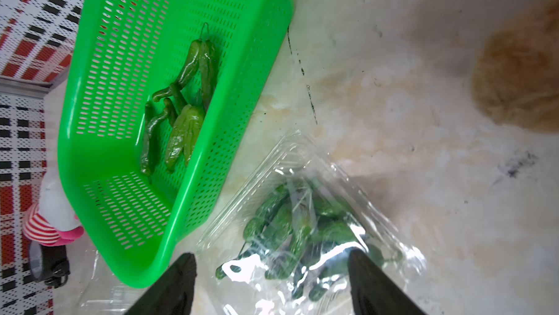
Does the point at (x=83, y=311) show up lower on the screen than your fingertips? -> Yes.
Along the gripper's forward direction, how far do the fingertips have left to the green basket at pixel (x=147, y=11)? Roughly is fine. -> Still 29 cm.
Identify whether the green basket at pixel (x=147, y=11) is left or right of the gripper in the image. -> The green basket at pixel (x=147, y=11)? left.
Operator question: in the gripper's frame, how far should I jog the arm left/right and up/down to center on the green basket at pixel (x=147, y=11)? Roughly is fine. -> Shift 18 cm left and 12 cm up.
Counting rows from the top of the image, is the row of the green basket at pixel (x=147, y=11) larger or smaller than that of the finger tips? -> The row number is smaller for the green basket at pixel (x=147, y=11).
